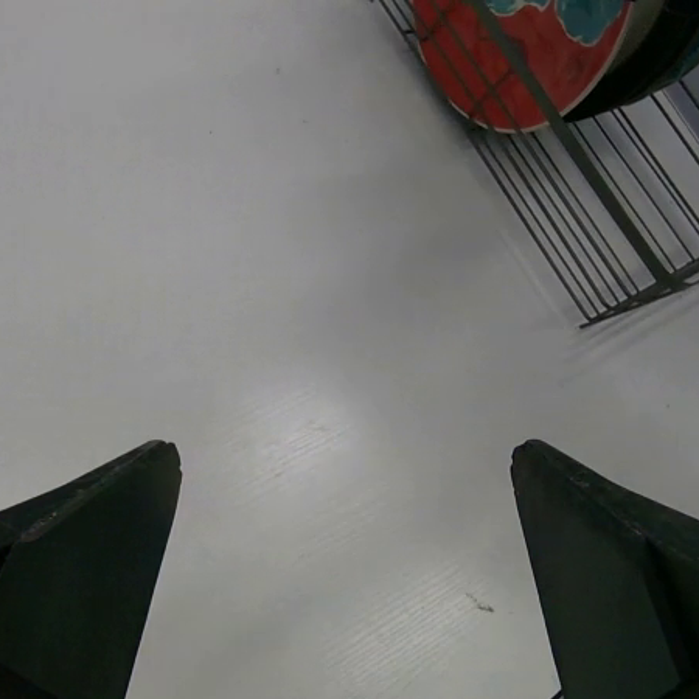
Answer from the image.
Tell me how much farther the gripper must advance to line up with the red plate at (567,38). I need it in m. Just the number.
0.387
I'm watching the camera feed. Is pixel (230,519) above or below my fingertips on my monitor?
below
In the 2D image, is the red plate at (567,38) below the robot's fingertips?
no
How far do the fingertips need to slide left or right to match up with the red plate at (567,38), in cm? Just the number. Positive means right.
15.1
